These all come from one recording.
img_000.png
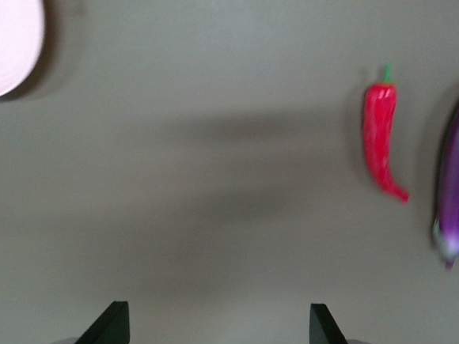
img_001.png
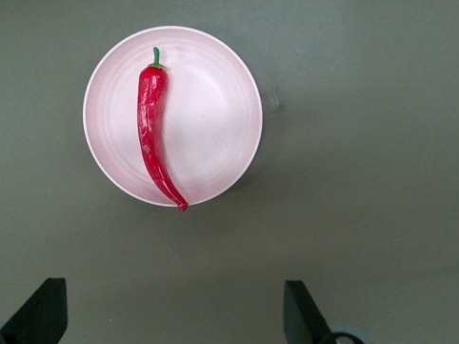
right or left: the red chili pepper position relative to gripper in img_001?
left

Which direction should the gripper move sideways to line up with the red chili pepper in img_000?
right

